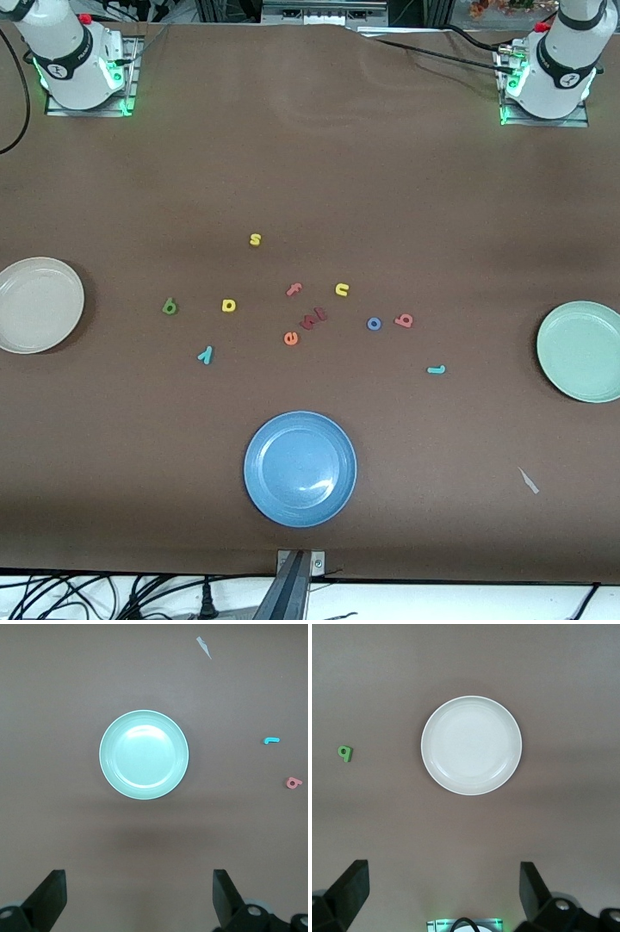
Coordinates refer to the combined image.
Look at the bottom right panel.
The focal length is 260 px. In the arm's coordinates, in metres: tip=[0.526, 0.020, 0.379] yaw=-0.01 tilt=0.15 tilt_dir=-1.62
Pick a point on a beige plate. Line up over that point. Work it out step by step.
Beige plate: at (471, 745)
Spot straight below the gripper: (457, 754)
Offset right in the image: about 0.029 m
Offset up in the image: about 0.019 m
Image right, in the arm's axes = (cos(yaw), sin(yaw)) = (cos(-0.01), sin(-0.01)) = (1.000, -0.010)
Image up, in the arm's axes = (-sin(yaw), cos(yaw)) = (0.010, 1.000)
Move = offset right * image right + offset up * image up = 0.029 * (1.000, -0.010) + 0.019 * (0.010, 1.000) = (0.029, 0.019) m
Target = tip + move = (0.526, 0.020) + (0.029, 0.019) = (0.555, 0.039) m
Distance to move = sqrt(0.029^2 + 0.019^2) = 0.035 m
Lined up before moving (within 0.02 m)? 0.035 >= 0.02, so no
